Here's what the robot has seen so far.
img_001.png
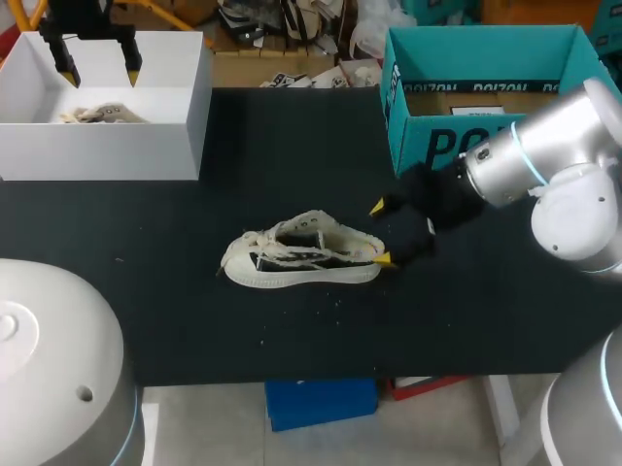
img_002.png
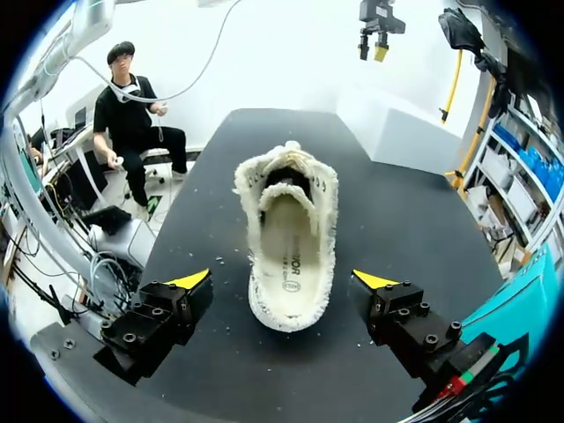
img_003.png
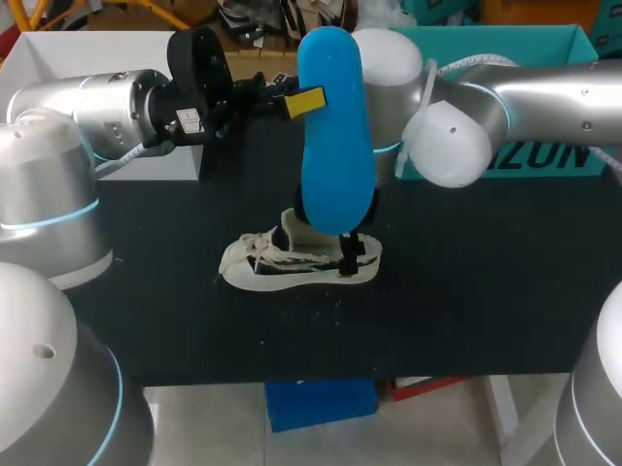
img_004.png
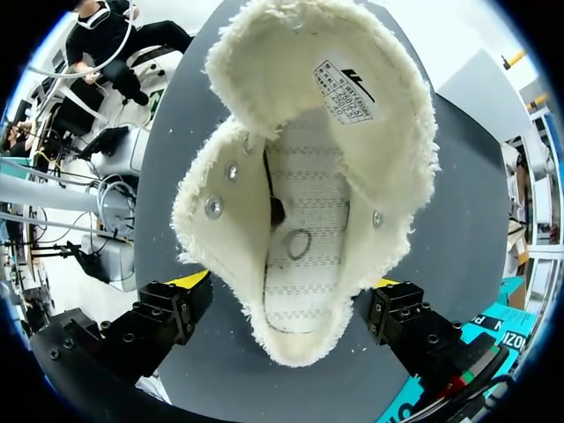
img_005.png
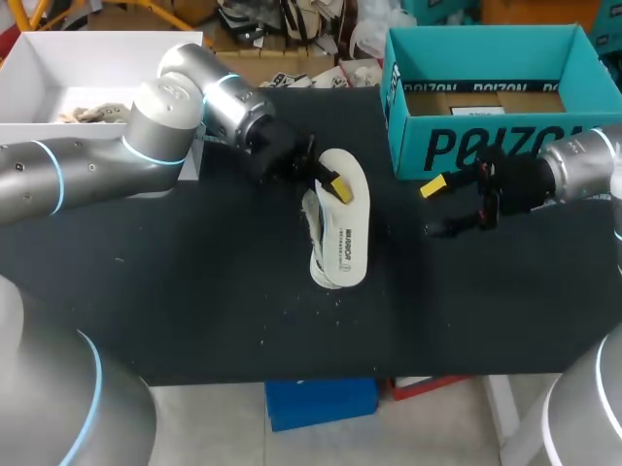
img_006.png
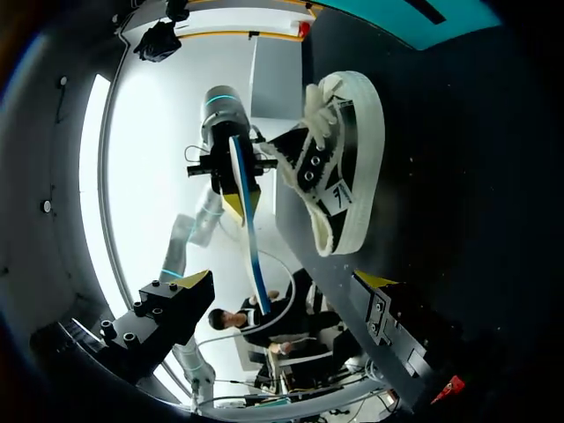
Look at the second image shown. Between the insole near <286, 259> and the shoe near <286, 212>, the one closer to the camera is the insole.
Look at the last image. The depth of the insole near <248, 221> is 194 mm.
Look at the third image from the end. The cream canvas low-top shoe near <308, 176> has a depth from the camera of 155 mm.
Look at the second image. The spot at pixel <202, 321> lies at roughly 151 mm from the camera.
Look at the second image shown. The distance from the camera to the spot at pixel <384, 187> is 327 mm.
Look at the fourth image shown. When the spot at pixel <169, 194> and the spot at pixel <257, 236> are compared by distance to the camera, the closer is the spot at pixel <257, 236>.
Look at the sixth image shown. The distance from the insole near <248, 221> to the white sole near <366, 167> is 147 mm.
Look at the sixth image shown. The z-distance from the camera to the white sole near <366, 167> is 196 mm.
